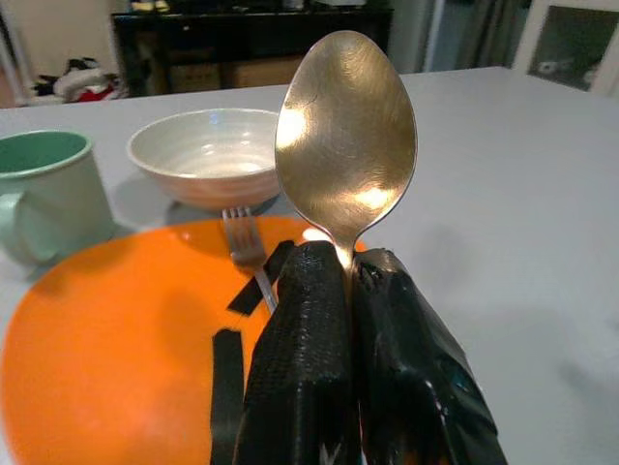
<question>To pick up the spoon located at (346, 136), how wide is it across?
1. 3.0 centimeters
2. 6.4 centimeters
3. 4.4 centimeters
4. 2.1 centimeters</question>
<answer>3.</answer>
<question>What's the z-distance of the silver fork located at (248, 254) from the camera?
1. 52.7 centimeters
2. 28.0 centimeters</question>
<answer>2.</answer>
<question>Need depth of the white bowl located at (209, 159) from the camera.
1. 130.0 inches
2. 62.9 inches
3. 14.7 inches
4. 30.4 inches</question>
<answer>3.</answer>
